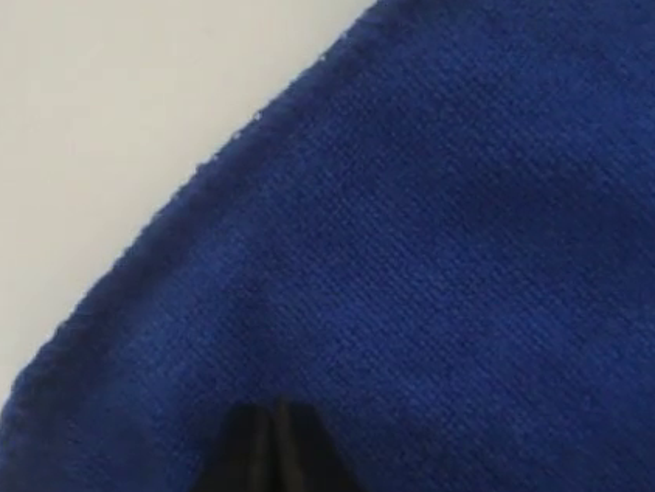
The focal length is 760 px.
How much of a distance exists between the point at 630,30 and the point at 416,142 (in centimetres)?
3.6

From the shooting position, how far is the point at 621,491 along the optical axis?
0.123m

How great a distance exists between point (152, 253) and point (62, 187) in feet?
0.083

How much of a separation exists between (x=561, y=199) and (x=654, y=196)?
0.014 metres

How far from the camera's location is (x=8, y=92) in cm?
13.3

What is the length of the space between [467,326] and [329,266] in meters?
0.023

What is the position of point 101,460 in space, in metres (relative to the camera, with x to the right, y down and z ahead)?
(-0.037, 0.035, 0.121)

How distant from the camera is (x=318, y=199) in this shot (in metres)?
0.121

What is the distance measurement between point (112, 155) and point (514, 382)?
0.077 m

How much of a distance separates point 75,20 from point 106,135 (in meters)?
0.021

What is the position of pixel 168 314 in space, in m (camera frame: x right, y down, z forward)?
(-0.025, 0.011, 0.119)

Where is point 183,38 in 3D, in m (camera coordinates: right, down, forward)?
(-0.025, -0.036, 0.133)

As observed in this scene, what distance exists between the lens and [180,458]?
11.9 cm

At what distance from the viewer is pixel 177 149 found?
0.433ft

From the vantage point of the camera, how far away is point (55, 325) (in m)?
0.131

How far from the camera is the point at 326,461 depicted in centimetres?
9.6

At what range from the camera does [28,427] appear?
0.121 meters

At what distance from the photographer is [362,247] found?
0.395ft
